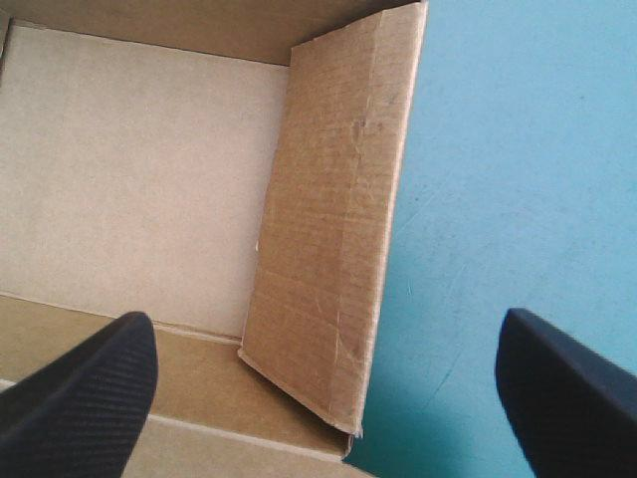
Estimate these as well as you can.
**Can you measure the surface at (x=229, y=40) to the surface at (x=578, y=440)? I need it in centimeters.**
26.4

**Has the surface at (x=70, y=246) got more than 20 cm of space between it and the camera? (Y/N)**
Y

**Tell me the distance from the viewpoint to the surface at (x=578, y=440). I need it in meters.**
0.088

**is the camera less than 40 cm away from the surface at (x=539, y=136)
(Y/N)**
Y

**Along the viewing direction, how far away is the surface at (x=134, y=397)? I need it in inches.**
4.3

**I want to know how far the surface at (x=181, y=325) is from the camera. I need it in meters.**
0.301

